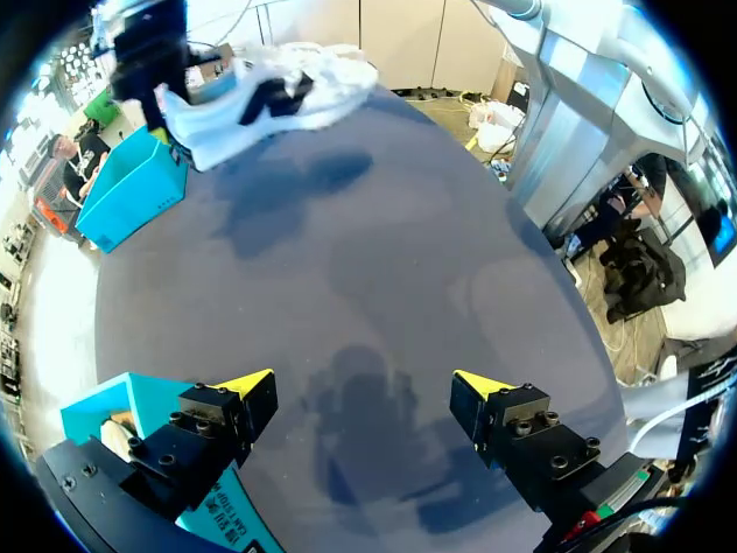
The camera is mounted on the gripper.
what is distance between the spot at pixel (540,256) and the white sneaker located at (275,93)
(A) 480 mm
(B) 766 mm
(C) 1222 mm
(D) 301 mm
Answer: A
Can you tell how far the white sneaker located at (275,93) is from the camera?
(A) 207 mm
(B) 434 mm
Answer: A
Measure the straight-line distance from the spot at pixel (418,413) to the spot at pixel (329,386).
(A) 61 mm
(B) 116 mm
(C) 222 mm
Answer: B
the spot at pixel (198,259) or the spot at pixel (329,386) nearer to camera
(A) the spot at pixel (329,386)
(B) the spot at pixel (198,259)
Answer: A
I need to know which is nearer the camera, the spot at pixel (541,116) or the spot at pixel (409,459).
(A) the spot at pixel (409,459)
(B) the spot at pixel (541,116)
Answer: A
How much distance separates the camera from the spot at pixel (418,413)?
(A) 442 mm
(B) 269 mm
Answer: B
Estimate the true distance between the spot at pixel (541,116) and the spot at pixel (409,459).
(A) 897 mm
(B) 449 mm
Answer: A
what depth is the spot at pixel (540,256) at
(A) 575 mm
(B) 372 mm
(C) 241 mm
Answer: B
